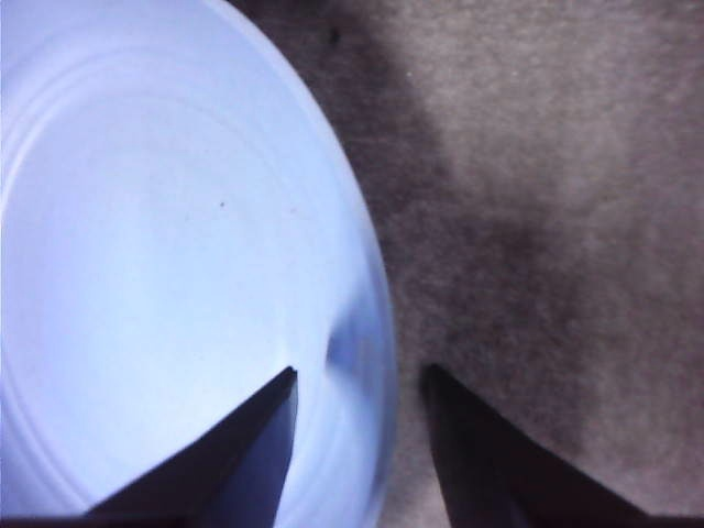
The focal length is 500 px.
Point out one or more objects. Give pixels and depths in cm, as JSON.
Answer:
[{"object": "plate", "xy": [166, 243], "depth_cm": 15.8}]

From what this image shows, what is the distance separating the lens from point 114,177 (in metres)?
0.164

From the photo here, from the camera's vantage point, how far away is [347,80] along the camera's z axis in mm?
127

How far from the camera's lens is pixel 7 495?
18.6cm

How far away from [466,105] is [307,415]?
0.092 meters

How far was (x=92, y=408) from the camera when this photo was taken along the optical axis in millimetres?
176

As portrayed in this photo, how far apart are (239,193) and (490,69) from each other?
0.076m

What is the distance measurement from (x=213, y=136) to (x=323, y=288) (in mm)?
56

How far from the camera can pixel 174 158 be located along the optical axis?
0.504ft

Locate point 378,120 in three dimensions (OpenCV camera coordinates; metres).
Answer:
(0.004, -0.036, 0.125)

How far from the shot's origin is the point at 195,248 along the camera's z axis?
0.153m

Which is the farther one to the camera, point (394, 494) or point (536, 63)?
point (394, 494)

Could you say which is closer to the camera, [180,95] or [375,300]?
[375,300]

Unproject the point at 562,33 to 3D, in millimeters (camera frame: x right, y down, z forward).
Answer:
(42, -48, 106)

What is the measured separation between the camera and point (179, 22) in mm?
147

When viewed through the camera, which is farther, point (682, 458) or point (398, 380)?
point (398, 380)

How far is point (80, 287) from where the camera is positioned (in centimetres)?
17.5

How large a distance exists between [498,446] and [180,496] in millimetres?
51
